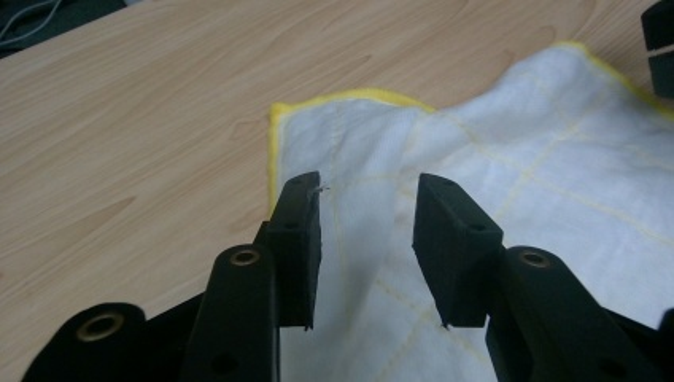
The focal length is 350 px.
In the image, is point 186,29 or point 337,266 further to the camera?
point 186,29

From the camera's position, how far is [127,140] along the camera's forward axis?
0.217 m

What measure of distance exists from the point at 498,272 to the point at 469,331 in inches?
3.47

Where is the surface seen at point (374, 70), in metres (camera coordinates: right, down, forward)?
(0.026, -0.081, 0.232)

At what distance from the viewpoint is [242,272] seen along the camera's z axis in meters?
0.067

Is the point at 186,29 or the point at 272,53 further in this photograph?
the point at 186,29

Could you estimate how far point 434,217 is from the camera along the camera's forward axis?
88 mm

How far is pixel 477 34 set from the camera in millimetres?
243

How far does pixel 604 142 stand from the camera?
0.186 m

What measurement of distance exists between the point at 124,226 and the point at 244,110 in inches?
3.83

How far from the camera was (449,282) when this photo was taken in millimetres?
78

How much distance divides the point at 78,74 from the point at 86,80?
12mm

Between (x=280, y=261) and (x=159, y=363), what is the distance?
0.029 metres

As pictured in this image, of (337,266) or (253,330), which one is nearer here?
(253,330)

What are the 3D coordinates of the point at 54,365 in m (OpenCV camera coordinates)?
(-0.041, 0.026, 0.050)

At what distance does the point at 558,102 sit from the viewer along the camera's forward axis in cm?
18.0

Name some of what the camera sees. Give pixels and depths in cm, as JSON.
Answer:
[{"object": "cloth", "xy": [509, 159], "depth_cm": 17.3}]

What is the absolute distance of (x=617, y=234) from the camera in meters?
0.158
